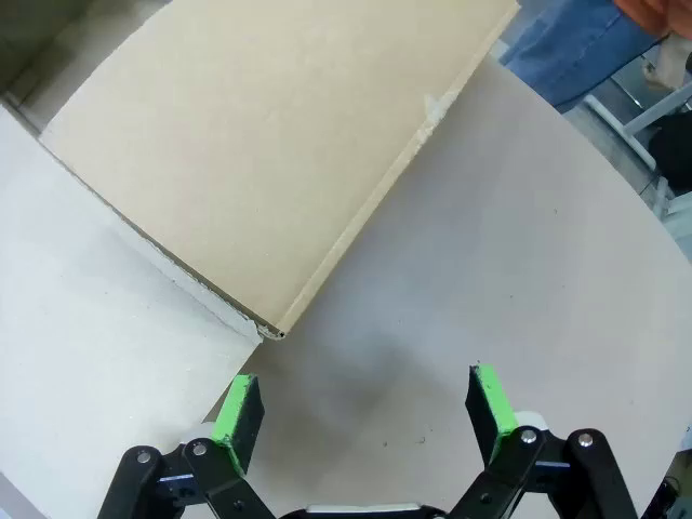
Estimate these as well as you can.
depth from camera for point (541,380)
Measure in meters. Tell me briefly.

Depth: 0.264m.

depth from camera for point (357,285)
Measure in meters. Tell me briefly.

Depth: 0.256m.

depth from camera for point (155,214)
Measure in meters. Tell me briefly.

Depth: 0.121m.

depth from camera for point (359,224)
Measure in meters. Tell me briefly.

Depth: 0.150m.

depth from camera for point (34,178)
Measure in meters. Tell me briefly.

Depth: 0.141m.

